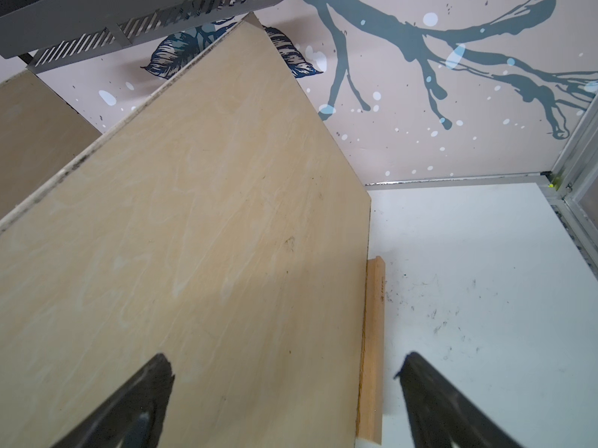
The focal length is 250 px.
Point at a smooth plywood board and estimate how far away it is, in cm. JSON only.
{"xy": [192, 250], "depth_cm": 15.6}
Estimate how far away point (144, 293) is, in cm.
13.1
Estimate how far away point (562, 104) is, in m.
0.385
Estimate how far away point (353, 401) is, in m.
0.252
